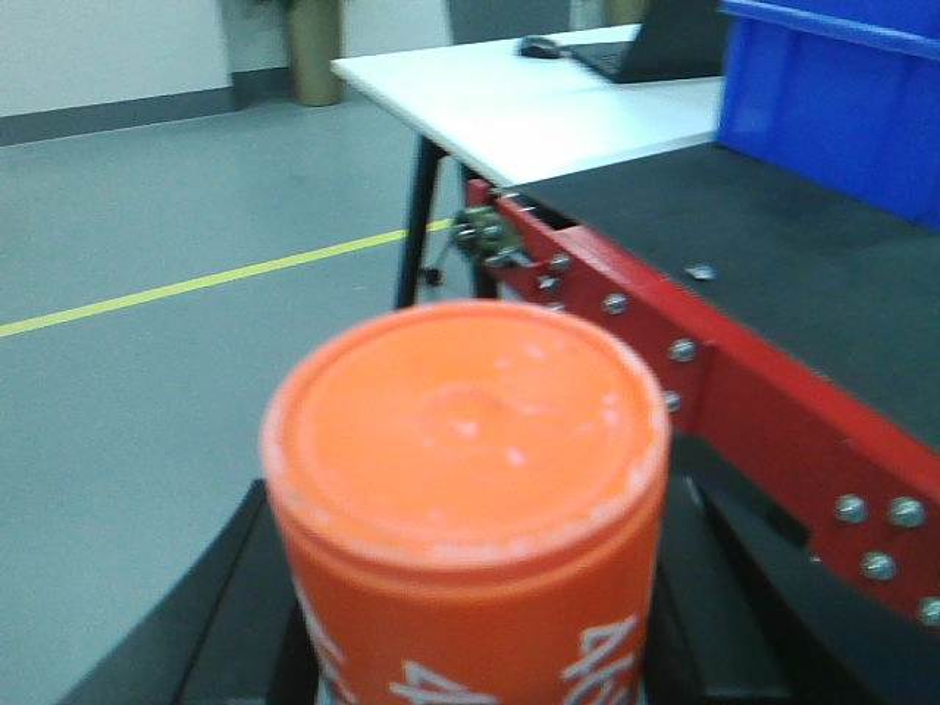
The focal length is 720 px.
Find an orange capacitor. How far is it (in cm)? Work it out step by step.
Pixel: (463, 470)
Edge pixels: (270, 502), (664, 502)
Apparent size = 664 - 270 = 394 px
Actual size ≈ 4.3 cm
Distance from the camera = focal length × actual size / apparent size = 720 × 4.3 / 394 = 7.9 cm
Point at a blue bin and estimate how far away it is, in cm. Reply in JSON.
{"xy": [837, 103], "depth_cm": 79.8}
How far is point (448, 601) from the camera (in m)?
0.07
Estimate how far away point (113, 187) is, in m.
2.98
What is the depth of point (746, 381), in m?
0.57
